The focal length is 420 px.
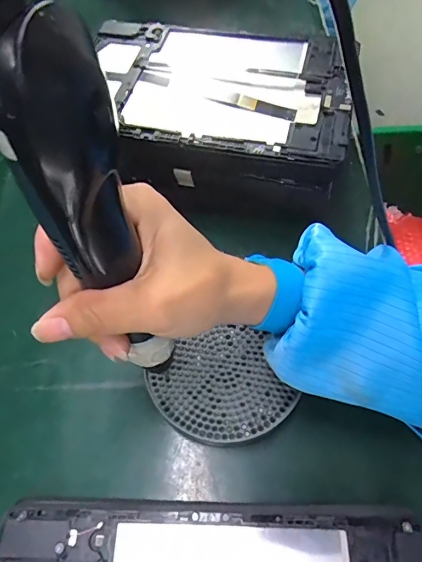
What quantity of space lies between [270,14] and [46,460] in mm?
557

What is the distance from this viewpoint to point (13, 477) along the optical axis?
279 mm

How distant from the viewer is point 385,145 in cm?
59.8

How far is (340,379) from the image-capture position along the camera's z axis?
243 mm

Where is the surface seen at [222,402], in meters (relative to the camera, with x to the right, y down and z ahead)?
(0.008, 0.086, 0.295)

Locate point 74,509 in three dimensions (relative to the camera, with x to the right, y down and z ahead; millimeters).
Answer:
(-82, 137, 250)

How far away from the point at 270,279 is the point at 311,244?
0.030 metres

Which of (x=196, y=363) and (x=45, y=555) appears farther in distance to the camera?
(x=196, y=363)

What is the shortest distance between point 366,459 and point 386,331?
104 millimetres

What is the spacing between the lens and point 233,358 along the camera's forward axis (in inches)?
12.20

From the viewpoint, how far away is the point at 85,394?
307 millimetres

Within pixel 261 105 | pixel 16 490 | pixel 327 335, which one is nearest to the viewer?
pixel 327 335

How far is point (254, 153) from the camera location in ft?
1.033

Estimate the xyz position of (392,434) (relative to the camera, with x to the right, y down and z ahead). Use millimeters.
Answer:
(123, 104, 285)

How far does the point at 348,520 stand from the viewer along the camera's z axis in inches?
9.53

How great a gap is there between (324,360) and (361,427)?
8.2 centimetres

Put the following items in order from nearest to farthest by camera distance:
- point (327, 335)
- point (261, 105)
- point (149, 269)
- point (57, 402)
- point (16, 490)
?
point (149, 269), point (327, 335), point (16, 490), point (57, 402), point (261, 105)

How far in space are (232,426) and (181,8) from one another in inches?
21.29

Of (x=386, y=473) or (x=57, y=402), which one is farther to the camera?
(x=57, y=402)

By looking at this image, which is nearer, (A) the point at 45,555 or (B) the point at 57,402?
(A) the point at 45,555

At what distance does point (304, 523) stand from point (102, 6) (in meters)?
0.677

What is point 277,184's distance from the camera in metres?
0.335

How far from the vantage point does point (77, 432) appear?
0.294m
